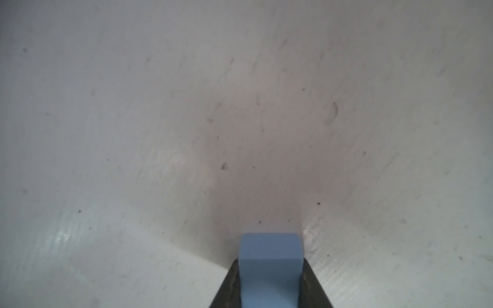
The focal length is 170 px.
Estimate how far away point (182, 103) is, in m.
0.066
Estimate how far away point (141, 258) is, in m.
0.090
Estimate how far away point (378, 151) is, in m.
0.072
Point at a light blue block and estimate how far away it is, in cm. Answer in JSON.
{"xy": [271, 252], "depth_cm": 7.5}
